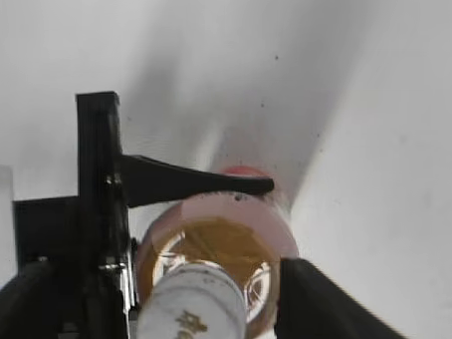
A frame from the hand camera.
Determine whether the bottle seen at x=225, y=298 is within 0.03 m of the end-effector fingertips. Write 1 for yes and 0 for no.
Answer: 1
